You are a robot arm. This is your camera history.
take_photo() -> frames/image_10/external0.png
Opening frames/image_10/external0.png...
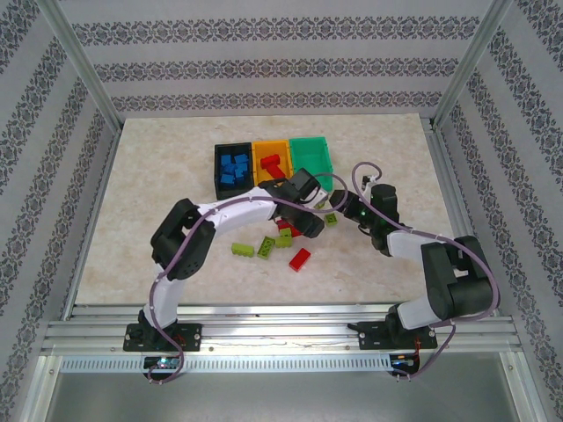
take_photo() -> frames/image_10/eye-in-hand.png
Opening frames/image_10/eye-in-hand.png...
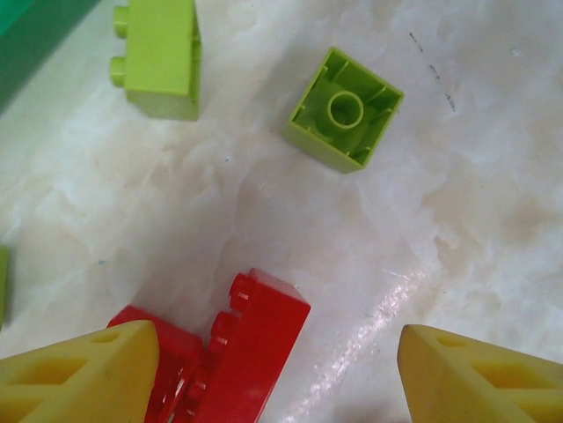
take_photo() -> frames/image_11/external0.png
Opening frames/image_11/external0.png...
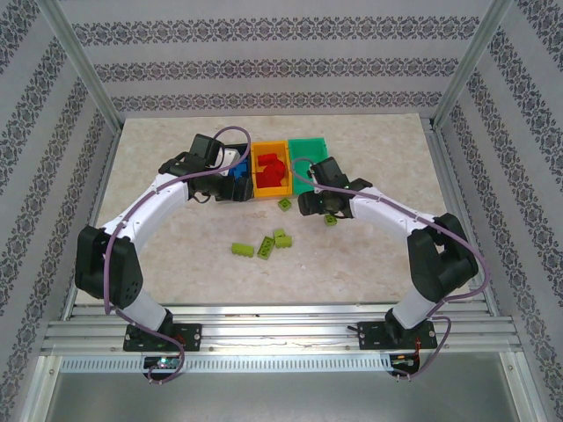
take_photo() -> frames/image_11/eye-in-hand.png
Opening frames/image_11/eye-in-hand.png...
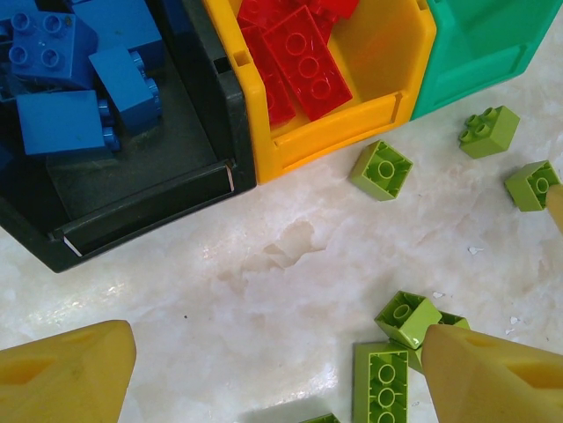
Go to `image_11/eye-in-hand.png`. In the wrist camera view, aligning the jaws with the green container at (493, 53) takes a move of 159 mm right and 68 mm up.
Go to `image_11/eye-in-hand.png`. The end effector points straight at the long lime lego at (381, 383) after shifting 72 mm right and 140 mm down.
